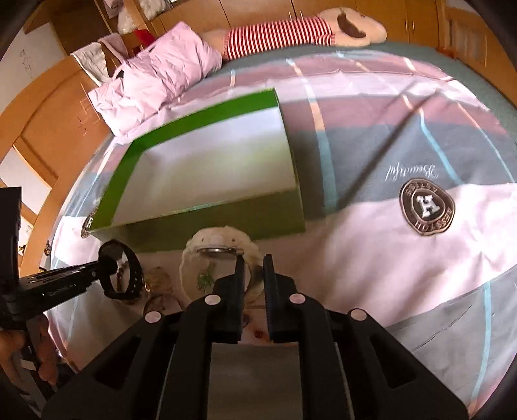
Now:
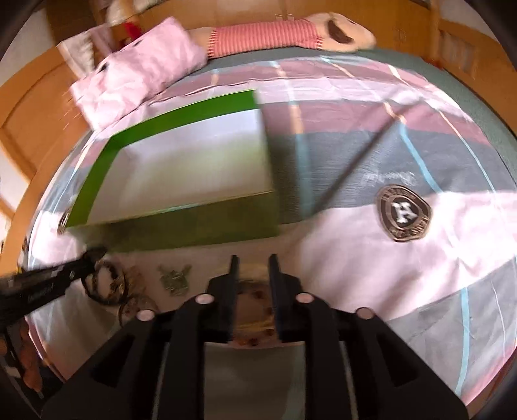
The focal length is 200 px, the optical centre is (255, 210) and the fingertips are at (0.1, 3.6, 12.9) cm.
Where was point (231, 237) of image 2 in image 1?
[257, 235]
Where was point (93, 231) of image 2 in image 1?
[116, 233]
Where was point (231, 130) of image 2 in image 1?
[252, 129]
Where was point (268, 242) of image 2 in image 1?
[294, 239]
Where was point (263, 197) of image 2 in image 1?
[288, 194]
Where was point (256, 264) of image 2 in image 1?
[281, 261]
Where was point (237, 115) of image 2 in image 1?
[258, 115]
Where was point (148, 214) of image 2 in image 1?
[174, 213]
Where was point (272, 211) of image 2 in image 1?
[297, 208]
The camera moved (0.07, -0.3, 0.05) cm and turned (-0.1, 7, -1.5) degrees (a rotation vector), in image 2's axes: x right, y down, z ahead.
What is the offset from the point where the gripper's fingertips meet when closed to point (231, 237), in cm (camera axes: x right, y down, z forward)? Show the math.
In image 1: (257, 235)
Lens distortion: small
Corrected for the turn = (257, 235) rotated by (0.1, -7, 1.5) degrees = (232, 235)
Parallax in y = 235 - 237 = -2 px, too small to triangulate
Depth ≈ 20.3 cm
Right of the camera = (x - centre x) × depth / focal length = (231 - 255) × 20.3 / 200 = -2.4 cm
Down from the camera = (y - centre y) × depth / focal length = (237 - 210) × 20.3 / 200 = 2.7 cm
Offset = (right, down, depth) - fingertips = (-2.4, 2.7, 20.3) - (0.1, 3.6, 12.9) = (-2.5, -0.9, 7.4) cm
Between the fingers? no
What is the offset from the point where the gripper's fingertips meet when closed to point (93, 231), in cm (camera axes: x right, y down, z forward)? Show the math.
In image 1: (116, 233)
Lens distortion: too large to triangulate
Depth ≈ 17.7 cm
Right of the camera ≈ -19.1 cm
Down from the camera ≈ 2.5 cm
Offset = (right, down, depth) - fingertips = (-19.1, 2.5, 17.7) - (0.1, 3.6, 12.9) = (-19.2, -1.1, 4.8) cm
Between the fingers? no
